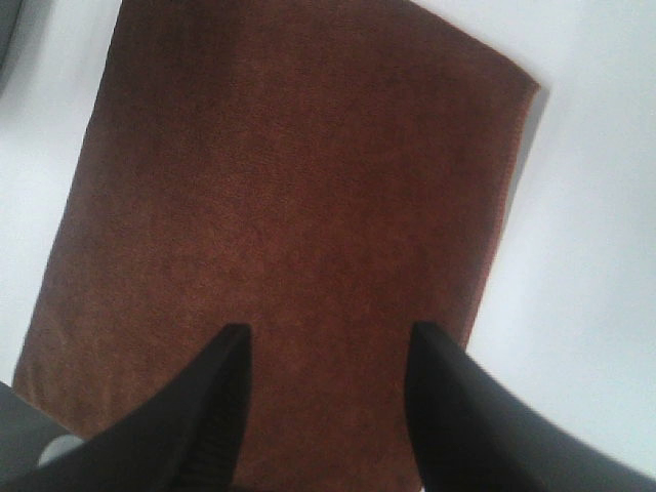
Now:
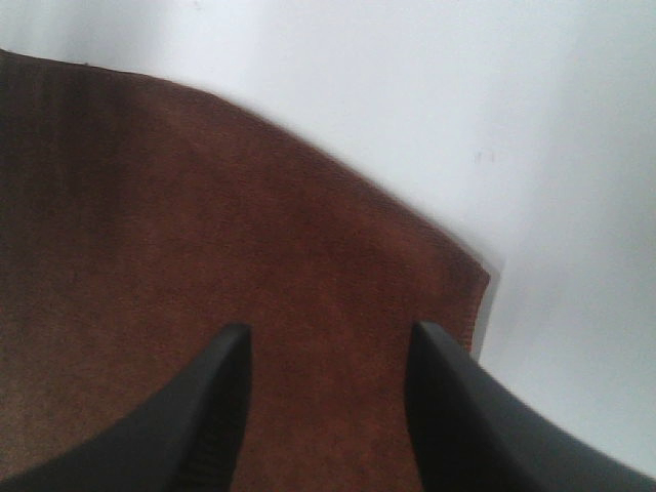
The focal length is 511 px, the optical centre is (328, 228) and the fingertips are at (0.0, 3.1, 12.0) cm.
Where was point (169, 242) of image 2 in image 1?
[275, 78]
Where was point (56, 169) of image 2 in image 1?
[184, 21]
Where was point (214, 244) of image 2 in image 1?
[311, 79]
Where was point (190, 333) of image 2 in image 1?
[288, 148]
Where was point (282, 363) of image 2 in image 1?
[362, 170]
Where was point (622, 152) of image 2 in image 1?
out of view
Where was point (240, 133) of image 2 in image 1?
out of view
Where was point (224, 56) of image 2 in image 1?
out of view
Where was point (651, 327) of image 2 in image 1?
out of view
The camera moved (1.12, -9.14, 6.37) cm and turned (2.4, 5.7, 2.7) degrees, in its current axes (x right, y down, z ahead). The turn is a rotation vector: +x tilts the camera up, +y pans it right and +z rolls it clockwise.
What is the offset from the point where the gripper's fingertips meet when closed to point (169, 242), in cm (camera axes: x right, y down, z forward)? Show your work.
Match in image 1: (275, 78)
Lens distortion: small
Without the rotation = (275, 78) rotated by (-2.4, -5.7, -2.7) degrees = (217, 103)
Shift in y = 103 - 242 = -139 px
Pixels from centre = 103 - 228 = -125 px
Depth = (focal length * move down - pixels from centre * move ahead) / shift = (511 * (-9.14) - (-125) * 6.37) / (-139) = (-4670.54 - (-796.25)) / (-139) = -3874.29 / (-139) = 27.9 cm
Right of the camera = (x - centre x) * depth / focal length = (169 - 328) * 27.9 / 511 = -8.7 cm
Down from the camera = (y - centre y) * depth / focal length = (242 - 228) * 27.9 / 511 = 0.8 cm
Offset = (right, down, depth) - fingertips = (-8.7, 0.8, 27.9) - (0.0, 3.1, 12.0) = (-8.7, -2.3, 15.9) cm
Is that point where the fingertips would close? no
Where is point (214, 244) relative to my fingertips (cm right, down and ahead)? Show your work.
Match in image 1: (311, 79)
Lens distortion: small
Without the rotation = (311, 79) rotated by (-2.4, -5.7, -2.7) degrees = (254, 103)
Shift in y = 103 - 244 = -141 px
Pixels from centre = 103 - 228 = -125 px
Depth = (focal length * move down - pixels from centre * move ahead) / shift = (511 * (-9.14) - (-125) * 6.37) / (-141) = (-4670.54 - (-796.25)) / (-141) = -3874.29 / (-141) = 27.5 cm
Right of the camera = (x - centre x) * depth / focal length = (214 - 328) * 27.5 / 511 = -6.1 cm
Down from the camera = (y - centre y) * depth / focal length = (244 - 228) * 27.5 / 511 = 0.9 cm
Offset = (right, down, depth) - fingertips = (-6.1, 0.9, 27.5) - (0.0, 3.1, 12.0) = (-6.1, -2.2, 15.5) cm
Is that point where the fingertips would close? no
